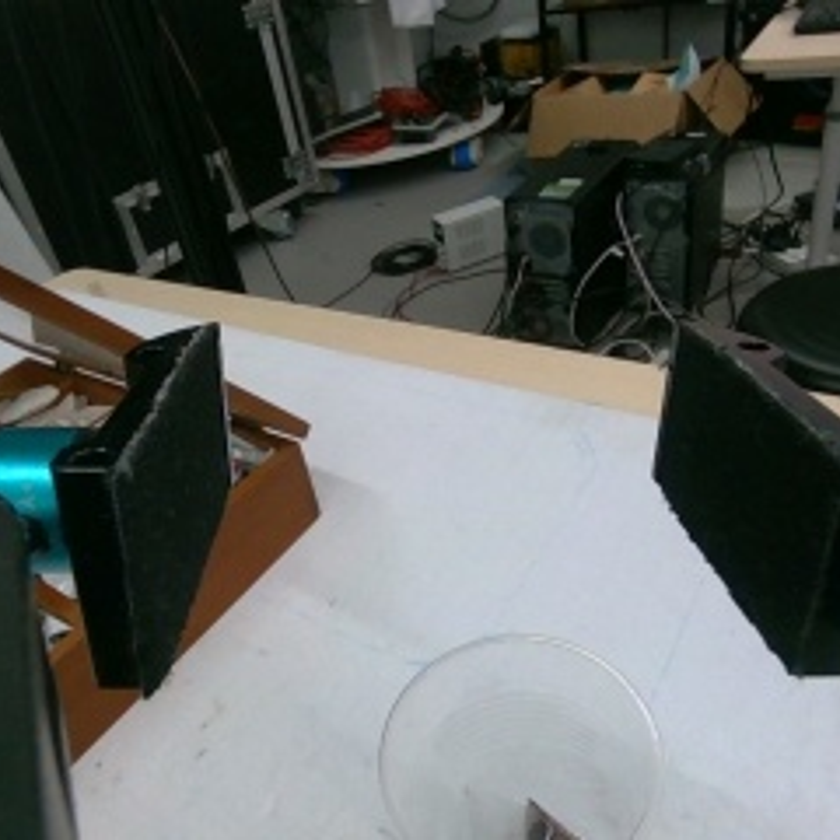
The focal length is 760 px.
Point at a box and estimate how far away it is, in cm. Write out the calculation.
Position in the image: (610, 99)
Endpoints: (532, 114), (751, 88)
Apparent span = sqrt((751 - 532)^2 + (114 - 88)^2) = 221 px
Actual span: about 69.9 cm
Depth = focal length * actual span / apparent span = 760 * 69.9 / 221 = 240.4 cm
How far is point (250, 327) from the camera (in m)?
0.647
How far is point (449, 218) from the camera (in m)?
2.164
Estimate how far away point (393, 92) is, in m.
3.006
